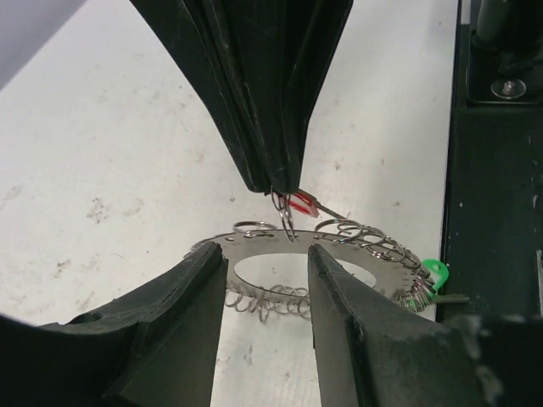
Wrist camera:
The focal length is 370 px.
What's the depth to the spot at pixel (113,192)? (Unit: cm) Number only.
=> 41.7
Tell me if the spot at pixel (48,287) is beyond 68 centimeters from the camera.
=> no
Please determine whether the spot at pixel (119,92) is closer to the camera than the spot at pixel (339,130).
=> no
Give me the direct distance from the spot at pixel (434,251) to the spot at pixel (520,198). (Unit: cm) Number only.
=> 8.4
